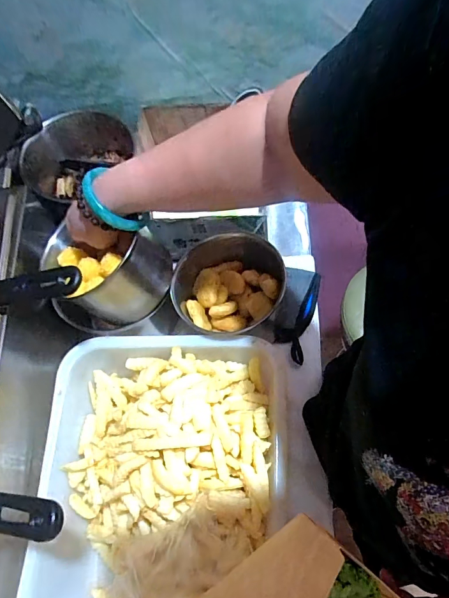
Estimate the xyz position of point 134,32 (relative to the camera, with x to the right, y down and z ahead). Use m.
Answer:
(-0.109, -0.334, 0.651)

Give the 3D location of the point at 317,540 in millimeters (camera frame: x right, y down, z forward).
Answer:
(65, 172, 214)

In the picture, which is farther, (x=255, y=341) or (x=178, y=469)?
(x=255, y=341)

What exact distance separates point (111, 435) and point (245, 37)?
580 millimetres

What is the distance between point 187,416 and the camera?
422mm

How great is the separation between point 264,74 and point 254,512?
0.636 metres

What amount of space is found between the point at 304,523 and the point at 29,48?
0.736 meters

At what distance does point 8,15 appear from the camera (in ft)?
2.160

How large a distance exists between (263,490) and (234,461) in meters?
0.049

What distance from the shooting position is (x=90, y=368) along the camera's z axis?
1.735 feet

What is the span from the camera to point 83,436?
1.580ft

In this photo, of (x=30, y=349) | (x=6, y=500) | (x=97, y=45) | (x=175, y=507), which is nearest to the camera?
(x=6, y=500)

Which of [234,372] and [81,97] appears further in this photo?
[81,97]

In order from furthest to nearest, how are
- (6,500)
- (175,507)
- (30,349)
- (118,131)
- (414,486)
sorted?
(118,131) > (30,349) > (175,507) > (6,500) > (414,486)

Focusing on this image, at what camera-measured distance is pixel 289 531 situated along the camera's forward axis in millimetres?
245

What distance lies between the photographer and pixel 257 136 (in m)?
0.386

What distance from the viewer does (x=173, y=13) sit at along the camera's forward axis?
624 mm

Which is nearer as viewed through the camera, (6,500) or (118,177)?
(6,500)

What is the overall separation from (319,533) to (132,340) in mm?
362

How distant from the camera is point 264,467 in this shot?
15.68 inches

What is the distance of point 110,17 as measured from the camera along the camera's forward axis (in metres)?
0.645

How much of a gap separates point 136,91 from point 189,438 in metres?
0.557

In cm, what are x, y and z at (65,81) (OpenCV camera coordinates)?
(-22.6, -29.4, 71.0)
